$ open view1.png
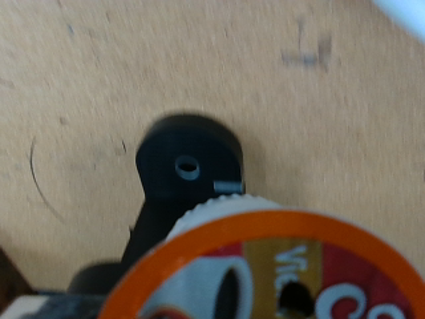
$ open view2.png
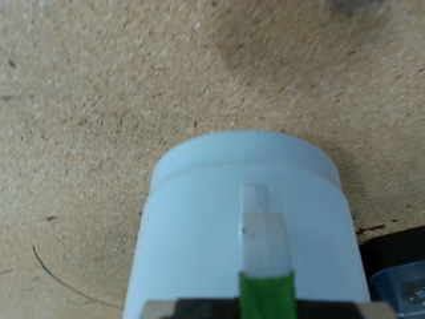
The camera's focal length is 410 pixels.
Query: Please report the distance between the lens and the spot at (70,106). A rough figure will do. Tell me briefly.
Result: The spot at (70,106) is at a depth of 24 cm.
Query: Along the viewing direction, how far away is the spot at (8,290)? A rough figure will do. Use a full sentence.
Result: Measured from the camera, the spot at (8,290) is 43 cm away.
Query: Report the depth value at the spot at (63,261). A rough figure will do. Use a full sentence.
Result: Looking through the camera, the spot at (63,261) is about 38 cm away.
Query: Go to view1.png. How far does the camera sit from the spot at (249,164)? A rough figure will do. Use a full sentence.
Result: In camera coordinates, the spot at (249,164) has a depth of 48 cm.
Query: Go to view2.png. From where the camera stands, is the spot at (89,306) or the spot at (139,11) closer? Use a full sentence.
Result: Between the spot at (89,306) and the spot at (139,11), the one closer to the camera is the spot at (139,11).
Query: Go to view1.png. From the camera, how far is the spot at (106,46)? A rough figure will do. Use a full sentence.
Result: The range from the camera to the spot at (106,46) is 40 cm.
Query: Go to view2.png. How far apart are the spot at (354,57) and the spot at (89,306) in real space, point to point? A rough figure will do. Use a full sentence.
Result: The straight-line distance between the spot at (354,57) and the spot at (89,306) is 39 cm.
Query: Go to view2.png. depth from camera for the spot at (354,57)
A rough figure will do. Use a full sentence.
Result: The range from the camera to the spot at (354,57) is 22 cm.
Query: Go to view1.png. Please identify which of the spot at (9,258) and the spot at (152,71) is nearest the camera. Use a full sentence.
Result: Of the spot at (9,258) and the spot at (152,71), the shallower in depth is the spot at (152,71).
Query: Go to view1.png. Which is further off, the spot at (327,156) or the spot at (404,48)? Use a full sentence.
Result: Of the spot at (327,156) and the spot at (404,48), the one with the larger depth is the spot at (327,156).
